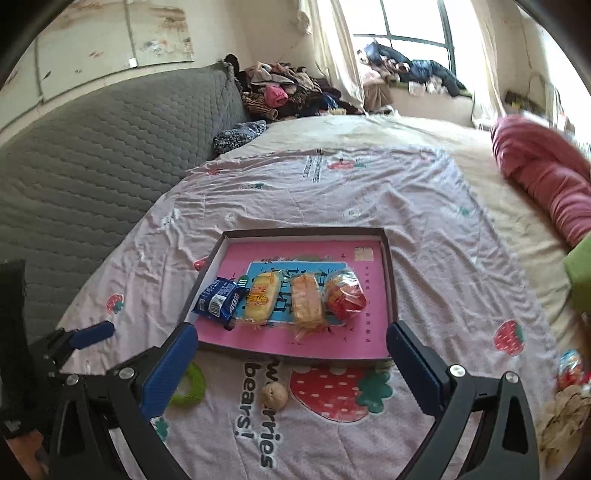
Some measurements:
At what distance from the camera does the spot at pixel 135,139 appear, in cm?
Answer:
60.3 centimetres
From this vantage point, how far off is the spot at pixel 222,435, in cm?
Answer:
19.7 centimetres
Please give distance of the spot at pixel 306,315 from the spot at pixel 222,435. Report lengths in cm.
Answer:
17.8 centimetres
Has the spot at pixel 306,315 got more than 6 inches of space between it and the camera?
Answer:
yes
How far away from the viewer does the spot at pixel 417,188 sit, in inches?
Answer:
17.3 inches
